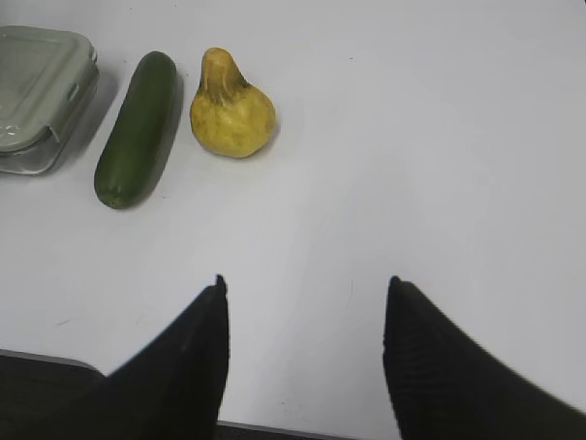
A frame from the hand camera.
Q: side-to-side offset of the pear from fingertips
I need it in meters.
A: left 0.057 m
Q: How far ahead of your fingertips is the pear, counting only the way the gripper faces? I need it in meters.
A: 0.289 m
